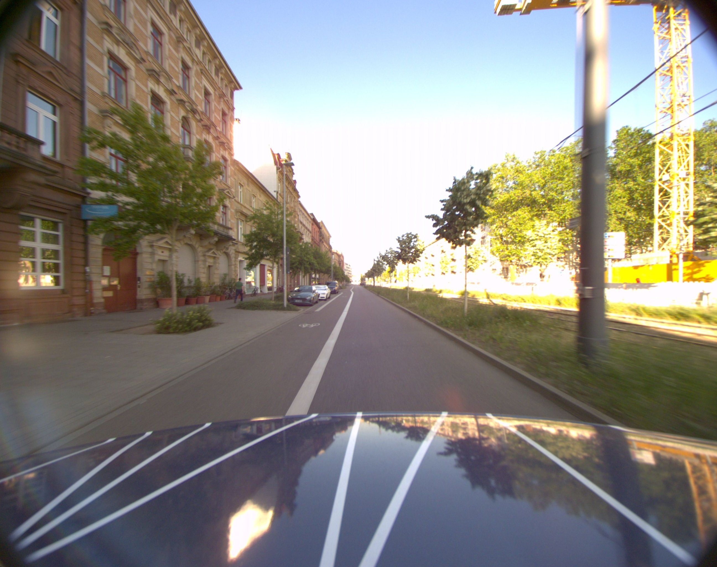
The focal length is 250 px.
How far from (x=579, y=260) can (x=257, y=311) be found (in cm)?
1383

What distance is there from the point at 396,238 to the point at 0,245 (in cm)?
1779

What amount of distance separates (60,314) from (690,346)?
1988 cm

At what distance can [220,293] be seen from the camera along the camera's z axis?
62.6ft

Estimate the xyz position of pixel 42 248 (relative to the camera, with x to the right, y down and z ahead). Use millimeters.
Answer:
(-11446, -1376, 9082)

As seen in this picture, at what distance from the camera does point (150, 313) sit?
1240cm

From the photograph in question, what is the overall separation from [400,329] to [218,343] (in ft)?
19.0

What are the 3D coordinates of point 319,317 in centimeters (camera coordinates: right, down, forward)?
(-206, 160, 1283)

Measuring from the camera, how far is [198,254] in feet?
56.7

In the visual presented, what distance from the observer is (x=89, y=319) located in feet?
33.3

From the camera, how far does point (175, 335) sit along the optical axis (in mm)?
7665

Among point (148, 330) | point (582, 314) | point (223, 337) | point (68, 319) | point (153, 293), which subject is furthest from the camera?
point (153, 293)

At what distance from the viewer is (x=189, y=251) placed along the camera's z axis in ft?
55.2

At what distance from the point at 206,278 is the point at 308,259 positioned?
11.1 meters

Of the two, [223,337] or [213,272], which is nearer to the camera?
[223,337]

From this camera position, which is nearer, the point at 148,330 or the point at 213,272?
the point at 148,330

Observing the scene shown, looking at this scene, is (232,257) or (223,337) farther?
(232,257)

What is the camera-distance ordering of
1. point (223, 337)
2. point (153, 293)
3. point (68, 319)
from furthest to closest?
point (153, 293) > point (68, 319) > point (223, 337)

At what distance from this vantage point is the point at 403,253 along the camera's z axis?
1798cm

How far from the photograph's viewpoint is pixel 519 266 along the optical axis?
154ft

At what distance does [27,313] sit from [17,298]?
26.6 inches

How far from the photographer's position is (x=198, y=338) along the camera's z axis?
764 centimetres

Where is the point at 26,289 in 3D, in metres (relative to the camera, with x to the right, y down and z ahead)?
(-11.33, 0.11, 8.55)
